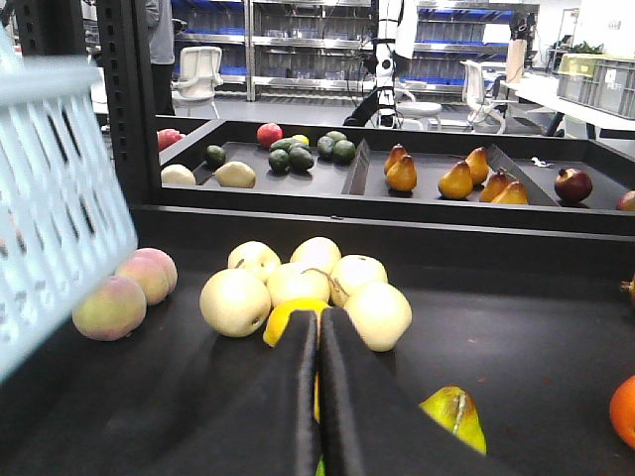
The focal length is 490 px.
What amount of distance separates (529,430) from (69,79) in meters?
0.506

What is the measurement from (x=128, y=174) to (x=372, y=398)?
82.8 cm

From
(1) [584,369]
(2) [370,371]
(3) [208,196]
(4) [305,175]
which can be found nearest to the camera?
(2) [370,371]

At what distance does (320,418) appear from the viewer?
0.109m

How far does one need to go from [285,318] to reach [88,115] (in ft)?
0.953

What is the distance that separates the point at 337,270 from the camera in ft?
2.157

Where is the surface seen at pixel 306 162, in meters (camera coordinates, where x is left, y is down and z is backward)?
(0.020, -0.158, -1.279)

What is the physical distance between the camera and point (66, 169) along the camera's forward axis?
0.364 metres

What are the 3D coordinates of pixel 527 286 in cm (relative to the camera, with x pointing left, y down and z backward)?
(-32.9, 9.8, -76.0)

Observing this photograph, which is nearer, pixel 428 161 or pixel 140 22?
pixel 140 22

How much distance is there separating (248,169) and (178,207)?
27.8cm

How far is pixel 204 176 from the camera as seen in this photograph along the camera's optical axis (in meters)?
1.231

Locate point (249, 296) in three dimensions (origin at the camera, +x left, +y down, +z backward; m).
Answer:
(0.076, 0.087, -0.580)

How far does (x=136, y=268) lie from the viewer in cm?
63.9

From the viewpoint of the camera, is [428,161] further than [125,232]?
Yes

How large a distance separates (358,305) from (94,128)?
0.333 m

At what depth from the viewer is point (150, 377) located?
532 mm

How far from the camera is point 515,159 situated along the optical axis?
1514 millimetres

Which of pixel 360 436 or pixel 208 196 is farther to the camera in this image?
pixel 208 196

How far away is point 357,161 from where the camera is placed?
1259 mm

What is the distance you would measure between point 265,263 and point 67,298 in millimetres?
354

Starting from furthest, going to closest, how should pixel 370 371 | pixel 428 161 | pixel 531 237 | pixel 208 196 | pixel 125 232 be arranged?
pixel 428 161, pixel 208 196, pixel 531 237, pixel 125 232, pixel 370 371

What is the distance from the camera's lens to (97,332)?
0.564 m
